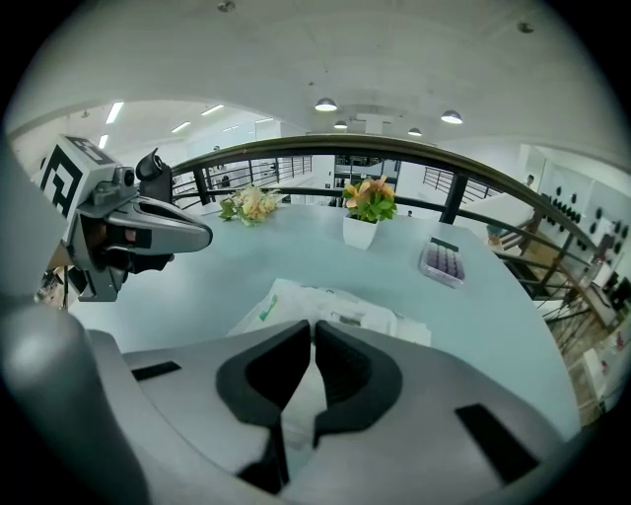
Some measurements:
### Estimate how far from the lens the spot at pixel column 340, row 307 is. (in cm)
Close to 14.1 cm.

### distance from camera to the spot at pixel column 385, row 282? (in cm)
Approximately 23.5 cm.

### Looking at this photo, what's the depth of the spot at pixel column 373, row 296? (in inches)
It's 8.4 in away.

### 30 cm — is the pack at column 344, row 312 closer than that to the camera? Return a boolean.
True

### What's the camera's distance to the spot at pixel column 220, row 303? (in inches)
About 7.7 in from the camera.

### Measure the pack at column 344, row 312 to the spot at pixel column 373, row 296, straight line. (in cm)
roughly 9.7 cm

